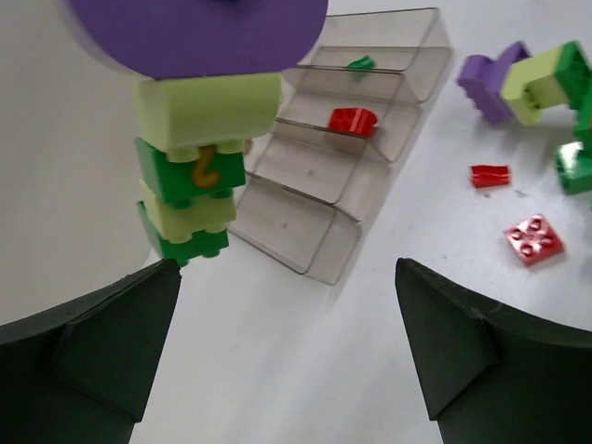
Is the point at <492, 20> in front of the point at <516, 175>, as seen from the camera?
no

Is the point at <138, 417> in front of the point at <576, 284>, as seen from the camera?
yes

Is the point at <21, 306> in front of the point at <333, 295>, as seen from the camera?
no

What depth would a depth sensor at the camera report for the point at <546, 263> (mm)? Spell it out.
two hundred ninety-four millimetres

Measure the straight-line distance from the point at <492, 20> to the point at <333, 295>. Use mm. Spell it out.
three hundred fifty-five millimetres

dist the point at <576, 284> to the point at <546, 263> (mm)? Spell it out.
twenty-five millimetres

